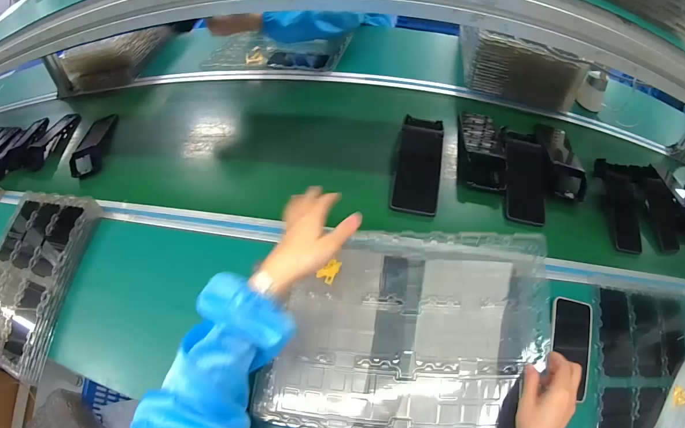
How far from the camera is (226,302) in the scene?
343 mm

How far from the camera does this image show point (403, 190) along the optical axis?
0.607 meters

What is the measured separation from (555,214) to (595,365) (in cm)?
28.5

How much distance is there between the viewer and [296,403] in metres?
0.396

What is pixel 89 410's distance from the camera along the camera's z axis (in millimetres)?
639

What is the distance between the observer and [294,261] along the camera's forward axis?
1.224ft

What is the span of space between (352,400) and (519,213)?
42.1 cm

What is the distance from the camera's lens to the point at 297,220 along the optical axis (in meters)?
0.423

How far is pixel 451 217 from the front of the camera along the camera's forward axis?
0.590m

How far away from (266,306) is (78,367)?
389 mm

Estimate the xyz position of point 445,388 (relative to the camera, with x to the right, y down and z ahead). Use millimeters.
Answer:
(129, 213, 388)

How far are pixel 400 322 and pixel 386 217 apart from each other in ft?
0.628

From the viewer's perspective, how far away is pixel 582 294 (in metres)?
0.484

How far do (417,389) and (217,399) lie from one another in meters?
0.236

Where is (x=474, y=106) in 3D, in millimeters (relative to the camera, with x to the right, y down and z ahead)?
(309, -260, 777)

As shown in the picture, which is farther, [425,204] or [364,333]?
[425,204]

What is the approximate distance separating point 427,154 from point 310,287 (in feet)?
1.058

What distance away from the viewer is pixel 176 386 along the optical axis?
32.7cm

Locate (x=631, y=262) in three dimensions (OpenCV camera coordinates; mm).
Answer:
(554, 78, 509)
